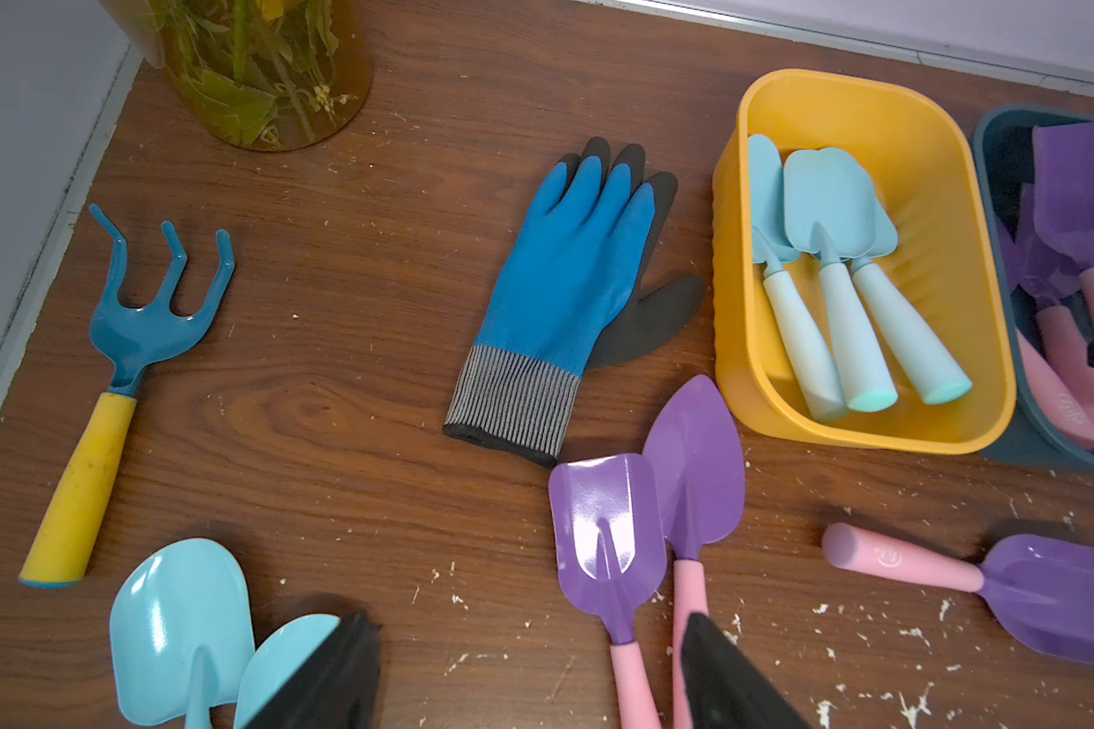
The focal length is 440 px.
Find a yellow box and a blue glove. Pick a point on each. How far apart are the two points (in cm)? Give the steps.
Yellow box: at (811, 109), depth: about 33.4 cm
Blue glove: at (571, 269), depth: about 31.4 cm
Difference across the image: about 21.9 cm
Depth difference = 33.4 - 31.4 = 2.0 cm
Distance = sqrt(difference across the image^2 + depth difference^2) = sqrt(21.9^2 + 2.0^2) = 22.0 cm
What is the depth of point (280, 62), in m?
0.292
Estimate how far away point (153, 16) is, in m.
0.247
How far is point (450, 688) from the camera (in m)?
0.257
